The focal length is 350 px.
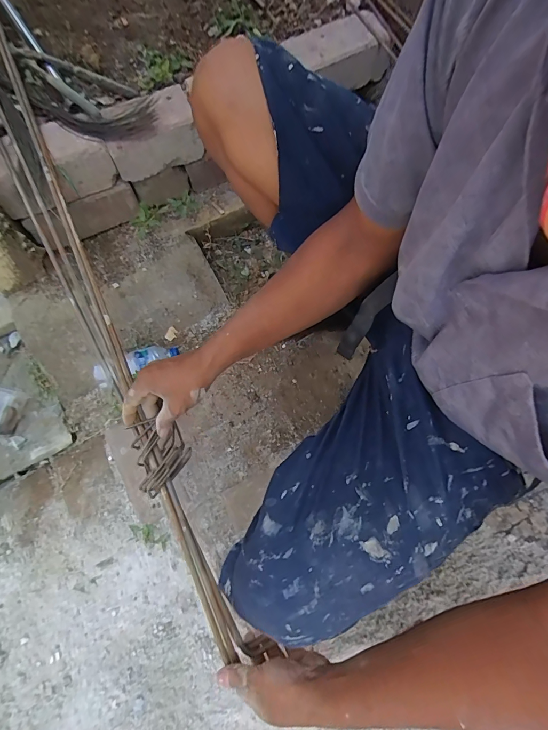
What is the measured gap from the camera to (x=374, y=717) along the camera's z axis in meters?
0.317

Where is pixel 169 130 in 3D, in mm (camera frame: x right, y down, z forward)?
(-187, -421, 636)

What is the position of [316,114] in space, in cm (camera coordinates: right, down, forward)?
(4.6, -26.8, 37.8)

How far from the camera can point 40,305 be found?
69.7 centimetres

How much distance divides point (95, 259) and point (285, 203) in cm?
48.9

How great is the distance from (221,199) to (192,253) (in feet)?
0.476

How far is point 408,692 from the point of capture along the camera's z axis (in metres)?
0.307

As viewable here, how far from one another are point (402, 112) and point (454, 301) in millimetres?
145

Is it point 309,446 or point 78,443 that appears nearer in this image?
point 309,446

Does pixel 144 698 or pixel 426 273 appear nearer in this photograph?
pixel 426 273

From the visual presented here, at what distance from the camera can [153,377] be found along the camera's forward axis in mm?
436

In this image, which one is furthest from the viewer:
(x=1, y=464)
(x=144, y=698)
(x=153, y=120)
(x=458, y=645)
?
(x=1, y=464)

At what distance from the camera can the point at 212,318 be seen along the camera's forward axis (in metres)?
0.761

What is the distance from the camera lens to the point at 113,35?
0.708m

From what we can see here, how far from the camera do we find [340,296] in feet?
1.364

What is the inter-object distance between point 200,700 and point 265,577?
38.6cm

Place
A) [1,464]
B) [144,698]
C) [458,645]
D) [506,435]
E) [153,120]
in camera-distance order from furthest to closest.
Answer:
[1,464], [153,120], [144,698], [458,645], [506,435]

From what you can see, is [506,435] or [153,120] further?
[153,120]

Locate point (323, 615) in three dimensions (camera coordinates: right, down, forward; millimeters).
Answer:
(40, 206, 292)

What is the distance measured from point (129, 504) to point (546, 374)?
25.59 inches

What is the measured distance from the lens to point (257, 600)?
29.9cm

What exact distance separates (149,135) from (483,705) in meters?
0.843

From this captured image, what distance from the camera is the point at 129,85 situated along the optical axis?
68.0cm
